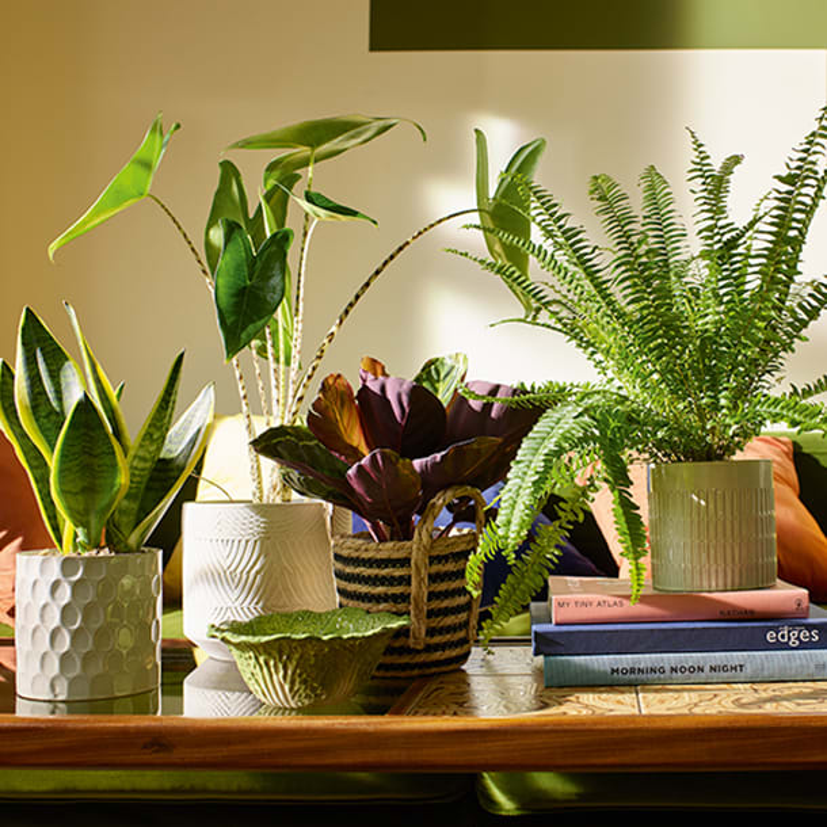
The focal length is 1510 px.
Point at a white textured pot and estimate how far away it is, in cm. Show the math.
Location: (254, 563)
Edge pixels: (183, 591), (330, 532)
Span in pixels = sqrt((330 - 183)^2 + (591 - 532)^2) = 158 px
True span ≈ 15.5 cm
Depth = focal length * true span / span in pixels = 1510 * 15.5 / 158 = 148.1 cm
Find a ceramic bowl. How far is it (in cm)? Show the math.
Location: (308, 654)
Edge pixels: (235, 659), (408, 624)
Span in pixels = sqrt((408 - 235)^2 + (659 - 624)^2) = 177 px
True span ≈ 15.5 cm
Depth = focal length * true span / span in pixels = 1510 * 15.5 / 177 = 132.2 cm
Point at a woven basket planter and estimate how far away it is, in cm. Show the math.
Location: (415, 590)
Edge pixels: (425, 674), (429, 503)
Span in pixels = sqrt((429 - 425)^2 + (674 - 503)^2) = 171 px
True span ≈ 16.3 cm
Depth = focal length * true span / span in pixels = 1510 * 16.3 / 171 = 143.9 cm
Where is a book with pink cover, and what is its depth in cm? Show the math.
Location: (669, 605)
Edge pixels: (549, 599), (807, 605)
Span in pixels = sqrt((807 - 549)^2 + (605 - 599)^2) = 258 px
True span ≈ 24.0 cm
Depth = focal length * true span / span in pixels = 1510 * 24.0 / 258 = 140.5 cm
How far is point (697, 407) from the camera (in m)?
1.455
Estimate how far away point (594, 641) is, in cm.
139.2
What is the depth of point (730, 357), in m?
1.433
